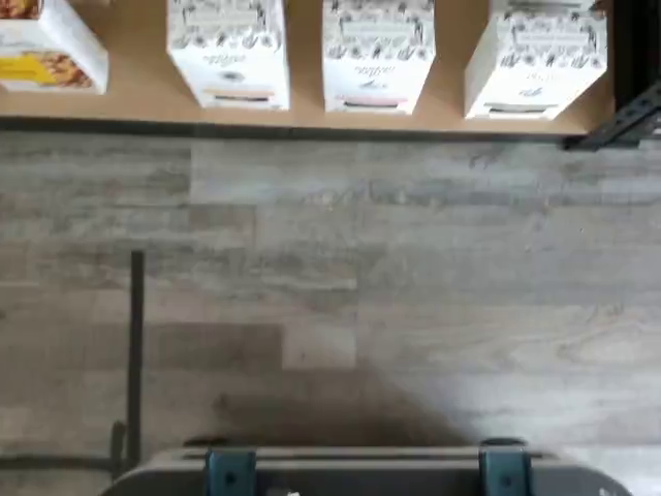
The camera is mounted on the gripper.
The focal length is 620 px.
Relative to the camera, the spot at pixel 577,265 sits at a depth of 35.6 inches.
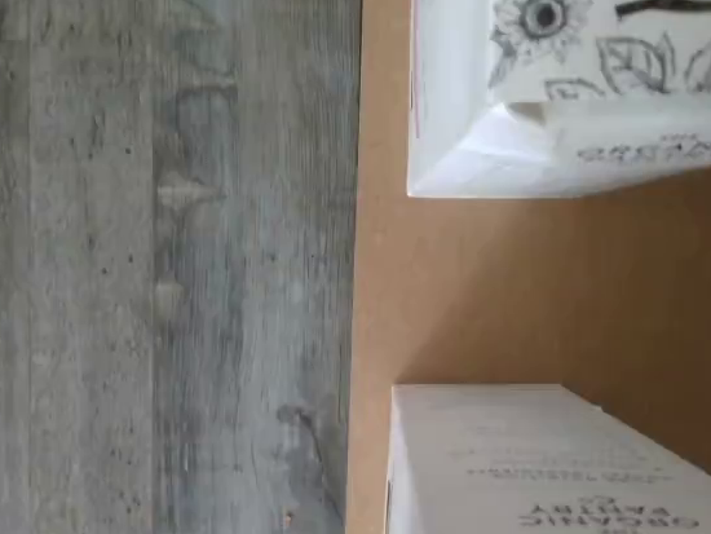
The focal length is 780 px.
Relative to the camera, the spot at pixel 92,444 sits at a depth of 14.3 inches.
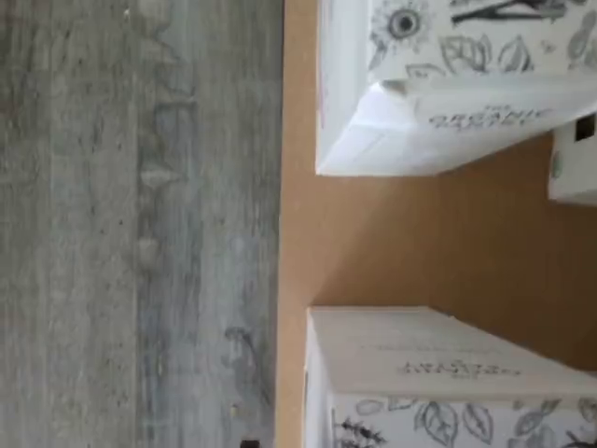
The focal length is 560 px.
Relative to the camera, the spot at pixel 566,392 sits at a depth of 4.8 inches.
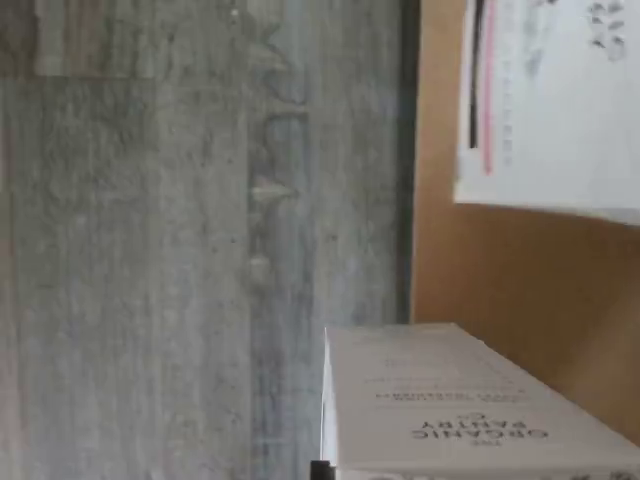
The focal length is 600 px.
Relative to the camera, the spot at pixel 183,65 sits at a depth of 14.4 inches.
